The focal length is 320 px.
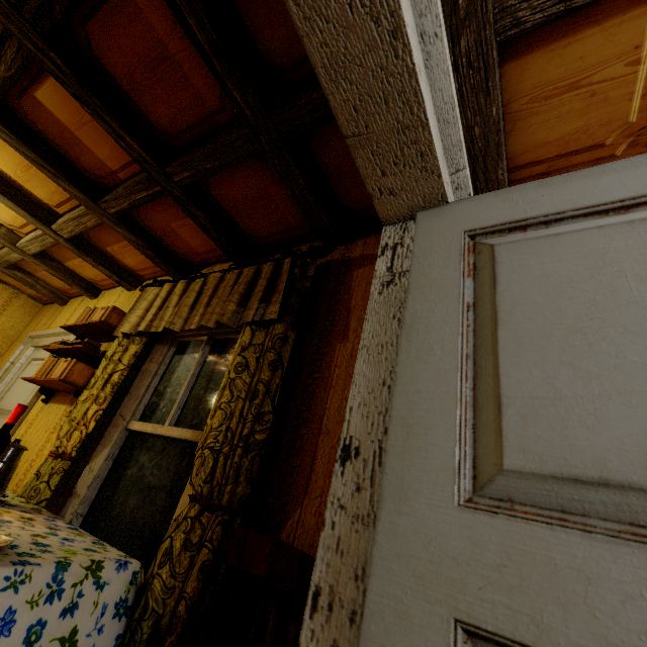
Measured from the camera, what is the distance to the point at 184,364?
7.91ft

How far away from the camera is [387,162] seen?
941 mm

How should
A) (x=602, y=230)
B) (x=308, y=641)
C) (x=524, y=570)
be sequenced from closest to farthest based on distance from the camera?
1. (x=524, y=570)
2. (x=308, y=641)
3. (x=602, y=230)

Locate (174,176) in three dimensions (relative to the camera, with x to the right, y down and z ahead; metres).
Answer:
(-0.95, -0.94, 2.07)

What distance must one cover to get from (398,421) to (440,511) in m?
0.18

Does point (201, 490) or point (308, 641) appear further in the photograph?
point (201, 490)

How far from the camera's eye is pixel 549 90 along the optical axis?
1354 mm

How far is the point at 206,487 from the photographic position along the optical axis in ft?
4.73

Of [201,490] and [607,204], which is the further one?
[201,490]

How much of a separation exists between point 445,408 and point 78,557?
1.47m

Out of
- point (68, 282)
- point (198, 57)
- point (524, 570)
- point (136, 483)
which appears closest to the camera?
point (524, 570)

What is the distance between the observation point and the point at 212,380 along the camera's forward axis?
7.07 feet

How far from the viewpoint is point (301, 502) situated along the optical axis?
1351 mm

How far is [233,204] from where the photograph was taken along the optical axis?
2307mm

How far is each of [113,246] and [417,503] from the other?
351 centimetres

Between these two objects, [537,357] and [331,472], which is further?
[331,472]

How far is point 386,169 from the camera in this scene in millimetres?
959

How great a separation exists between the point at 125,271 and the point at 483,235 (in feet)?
11.8

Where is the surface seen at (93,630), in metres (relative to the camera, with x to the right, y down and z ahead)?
(-0.81, 1.08, 1.14)

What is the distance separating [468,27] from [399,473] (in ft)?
4.92

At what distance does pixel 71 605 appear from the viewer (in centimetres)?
110

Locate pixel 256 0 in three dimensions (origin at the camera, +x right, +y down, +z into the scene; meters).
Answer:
(-0.28, -1.33, 1.33)

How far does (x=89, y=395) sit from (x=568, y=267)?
2.89 meters
